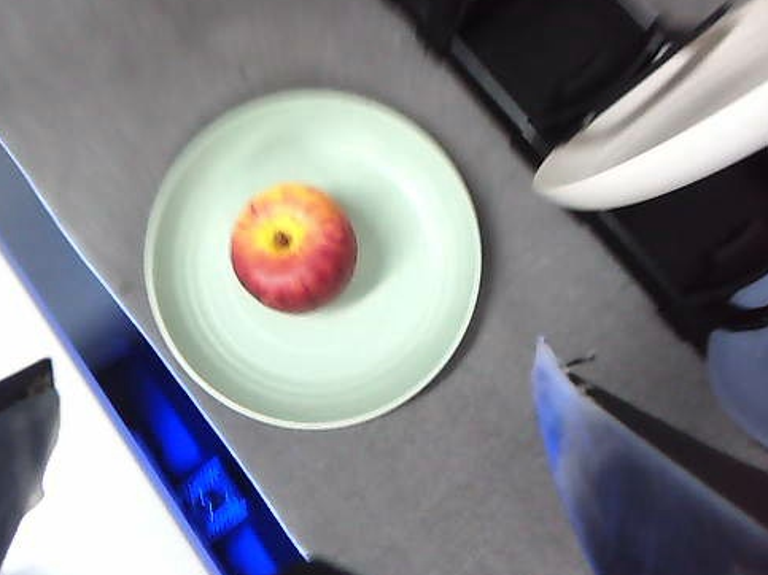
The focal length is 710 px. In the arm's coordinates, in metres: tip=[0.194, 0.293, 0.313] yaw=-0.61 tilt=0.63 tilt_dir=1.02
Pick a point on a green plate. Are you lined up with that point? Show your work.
Green plate: at (333, 366)
Going straight down, the gripper lands at: (317, 413)
Offset right in the picture ≈ 0.009 m
Offset up in the picture ≈ 0.027 m
Picture right, in the arm's axes = (cos(yaw), sin(yaw)) = (cos(-0.61), sin(-0.61)) = (0.820, -0.573)
Picture up, in the arm's axes = (-sin(yaw), cos(yaw)) = (0.573, 0.820)
Move = offset right * picture right + offset up * picture up = 0.009 * (0.820, -0.573) + 0.027 * (0.573, 0.820) = (0.023, 0.017) m
Target = tip + move = (0.194, 0.293) + (0.023, 0.017) = (0.217, 0.310) m
Length of the move = sqrt(0.023^2 + 0.017^2) = 0.029 m
Lined up (within 0.02 m)? 0.029 >= 0.02, so no
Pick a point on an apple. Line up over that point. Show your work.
Apple: at (294, 242)
Going straight down, the gripper lands at: (317, 413)
Offset right in the picture ≈ -0.012 m
Offset up in the picture ≈ 0.088 m
Picture right, in the arm's axes = (cos(yaw), sin(yaw)) = (cos(-0.61), sin(-0.61)) = (0.820, -0.573)
Picture up, in the arm's axes = (-sin(yaw), cos(yaw)) = (0.573, 0.820)
Move = offset right * picture right + offset up * picture up = -0.012 * (0.820, -0.573) + 0.088 * (0.573, 0.820) = (0.041, 0.079) m
Target = tip + move = (0.194, 0.293) + (0.041, 0.079) = (0.235, 0.372) m
Length of the move = sqrt(0.041^2 + 0.079^2) = 0.089 m
Lined up before moving (within 0.02 m)? 0.089 >= 0.02, so no
